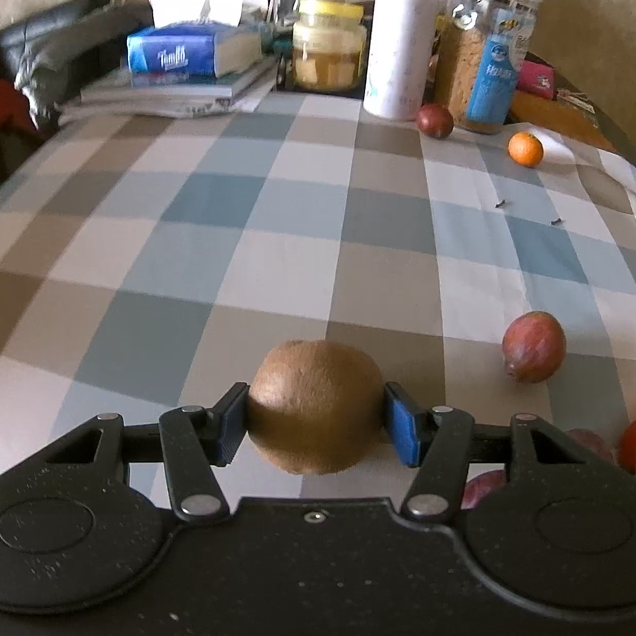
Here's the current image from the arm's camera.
Trimming the picture strip by strip from its top, does the brown kiwi survive longer than the yellow-lidded jar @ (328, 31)?
Yes
If the yellow-lidded jar were nudged slightly to the right from the camera's view, would the yellow-lidded jar and the purple-red fruit @ (535, 336) end up further apart or closer together?
Closer together
If the photo were read like a map with north at the top, which of the yellow-lidded jar or the brown kiwi would be further north?
The yellow-lidded jar
For the purple-red fruit @ (535, 336) to have a smaller x coordinate than the brown kiwi, which way must the x-axis increase across the image: left or right?
Left
